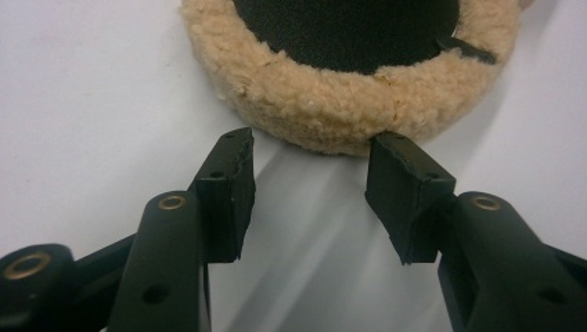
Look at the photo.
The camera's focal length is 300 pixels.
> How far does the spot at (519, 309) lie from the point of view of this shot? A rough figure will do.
5 cm
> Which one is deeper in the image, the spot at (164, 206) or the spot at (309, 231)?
the spot at (309, 231)
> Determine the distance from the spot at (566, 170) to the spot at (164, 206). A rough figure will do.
15 cm
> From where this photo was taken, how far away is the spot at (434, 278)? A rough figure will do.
10 cm
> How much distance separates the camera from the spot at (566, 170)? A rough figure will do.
12 cm
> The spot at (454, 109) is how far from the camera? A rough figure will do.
10 cm
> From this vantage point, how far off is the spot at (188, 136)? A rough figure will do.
12 cm
